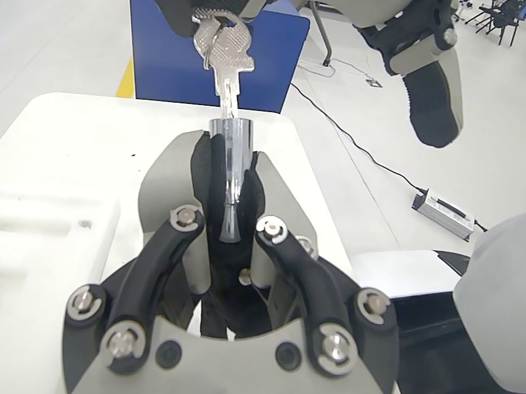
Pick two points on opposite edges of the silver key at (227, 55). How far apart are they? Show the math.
True size ≈ 2.5 cm
Opposite edges: (203, 66), (250, 45)
Size in the image = √((250 - 203)² + (66 - 45)²) = 51 px
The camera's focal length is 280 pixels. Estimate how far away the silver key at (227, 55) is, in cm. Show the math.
Depth = focal length · true size / size in the image = 280 · 2.5 / 51 = 13.7 cm
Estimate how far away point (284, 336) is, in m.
0.062
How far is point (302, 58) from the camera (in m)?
2.589
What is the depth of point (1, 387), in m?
0.235
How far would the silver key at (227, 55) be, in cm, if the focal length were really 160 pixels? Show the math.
Depth = focal length · true size / size in the image = 160 · 2.5 / 51 = 7.8 cm
